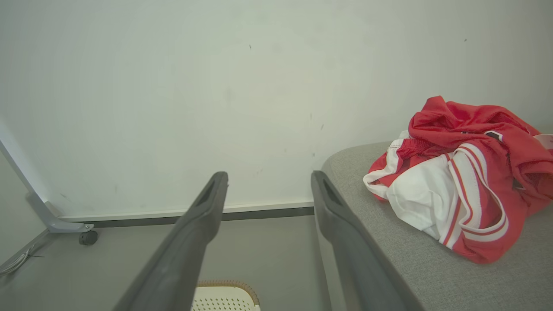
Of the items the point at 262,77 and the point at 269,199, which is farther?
the point at 269,199

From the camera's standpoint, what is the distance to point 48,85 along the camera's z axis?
2.000 ft

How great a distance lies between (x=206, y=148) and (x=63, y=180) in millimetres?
613

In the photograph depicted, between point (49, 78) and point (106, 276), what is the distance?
651 mm

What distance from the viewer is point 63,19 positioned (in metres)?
0.52

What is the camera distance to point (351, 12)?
0.49m

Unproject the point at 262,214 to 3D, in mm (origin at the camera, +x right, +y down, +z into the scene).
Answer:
(-51, 154, 792)

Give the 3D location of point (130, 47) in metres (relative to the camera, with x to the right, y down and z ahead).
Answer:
(-0.397, -0.343, 0.552)

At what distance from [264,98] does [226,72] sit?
0.12 m

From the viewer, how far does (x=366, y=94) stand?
1.882 ft

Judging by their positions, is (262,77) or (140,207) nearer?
(262,77)

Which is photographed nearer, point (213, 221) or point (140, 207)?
point (213, 221)

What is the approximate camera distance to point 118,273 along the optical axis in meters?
0.68

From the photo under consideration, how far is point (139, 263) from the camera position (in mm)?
693

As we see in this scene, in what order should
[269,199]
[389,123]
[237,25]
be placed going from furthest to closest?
1. [269,199]
2. [389,123]
3. [237,25]

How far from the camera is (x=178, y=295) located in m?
0.06

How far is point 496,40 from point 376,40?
301mm

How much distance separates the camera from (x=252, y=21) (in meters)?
0.51

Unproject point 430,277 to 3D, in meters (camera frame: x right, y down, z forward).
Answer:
(0.164, 0.111, 0.216)

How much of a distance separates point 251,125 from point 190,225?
1.918 feet

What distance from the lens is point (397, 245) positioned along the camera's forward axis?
260 mm

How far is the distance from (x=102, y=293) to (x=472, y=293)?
0.89 m

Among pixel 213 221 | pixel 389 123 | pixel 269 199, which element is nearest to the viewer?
pixel 213 221
